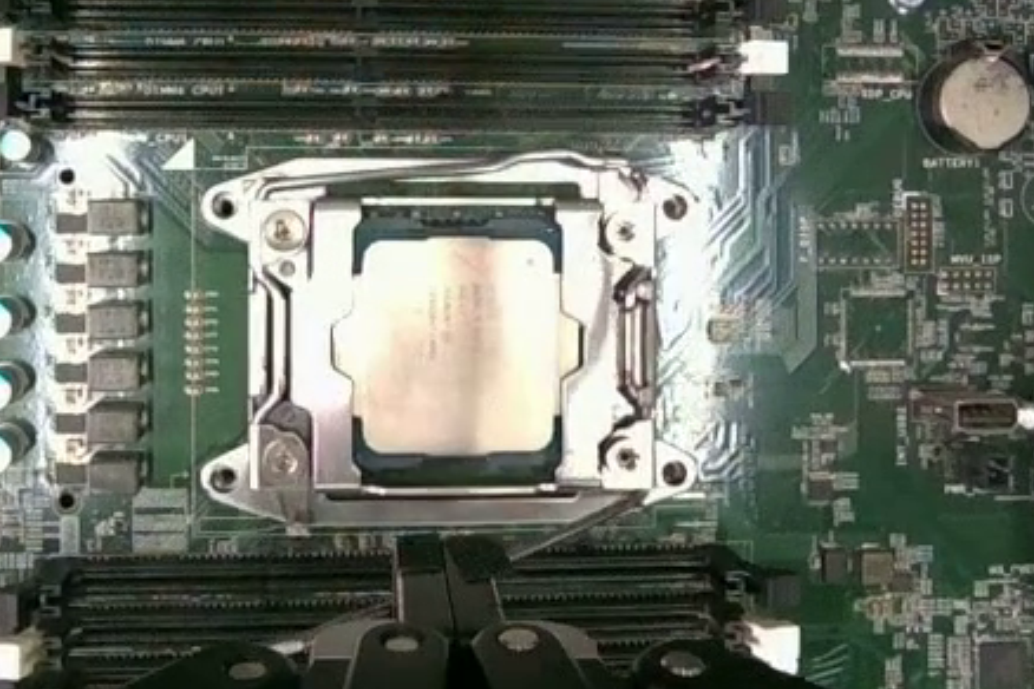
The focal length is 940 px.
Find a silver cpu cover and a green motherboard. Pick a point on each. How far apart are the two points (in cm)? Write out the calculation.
Silver cpu cover: at (454, 312), depth ≈ 18.7 cm
Green motherboard: at (874, 340), depth ≈ 20.1 cm
Difference in the image plane ≈ 9.2 cm
Depth difference = 20.1 - 18.7 = 1.4 cm
Straight-line distance = sqrt(difference in the image plane^2 + depth difference^2) = sqrt(9.2^2 + 1.4^2) = 9.3 cm
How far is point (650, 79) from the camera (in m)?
0.196
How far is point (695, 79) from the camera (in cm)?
19.5
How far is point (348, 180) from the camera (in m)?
0.190
